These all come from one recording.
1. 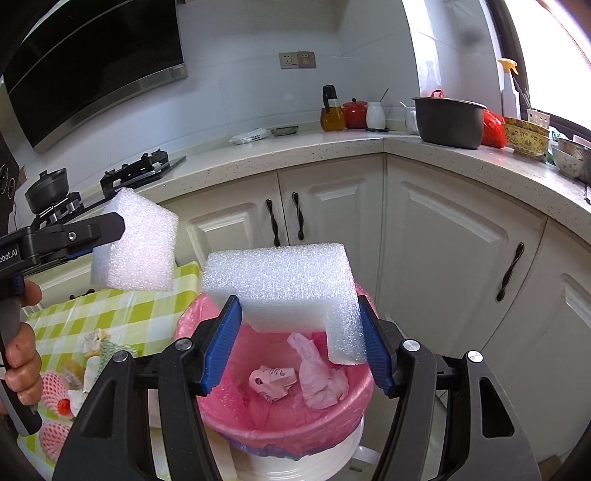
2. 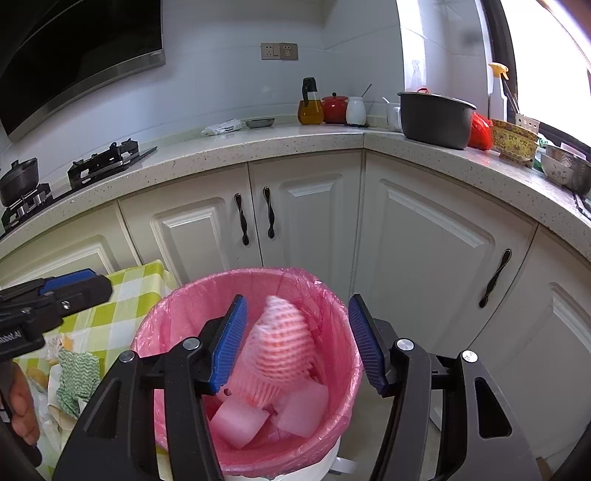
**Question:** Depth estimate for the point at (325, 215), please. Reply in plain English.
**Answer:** Maybe 60.2 cm.

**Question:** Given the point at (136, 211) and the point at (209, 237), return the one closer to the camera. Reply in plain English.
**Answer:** The nearer one is the point at (136, 211).

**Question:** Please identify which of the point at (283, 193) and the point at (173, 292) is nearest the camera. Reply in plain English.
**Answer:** The point at (173, 292).

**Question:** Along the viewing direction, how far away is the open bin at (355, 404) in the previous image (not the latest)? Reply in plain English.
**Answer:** The open bin at (355, 404) in the previous image (not the latest) sits about 15.1 cm away.

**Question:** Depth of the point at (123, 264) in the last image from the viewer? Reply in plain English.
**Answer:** About 42.7 cm from the camera.

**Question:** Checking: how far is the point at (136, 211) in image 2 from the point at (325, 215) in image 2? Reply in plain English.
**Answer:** The distance is about 46.7 cm.

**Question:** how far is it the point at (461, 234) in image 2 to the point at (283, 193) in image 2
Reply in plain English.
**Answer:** Roughly 39.4 cm in a straight line.

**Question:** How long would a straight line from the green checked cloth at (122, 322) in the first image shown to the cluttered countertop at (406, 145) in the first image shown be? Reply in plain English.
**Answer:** Looks like 72.1 cm.

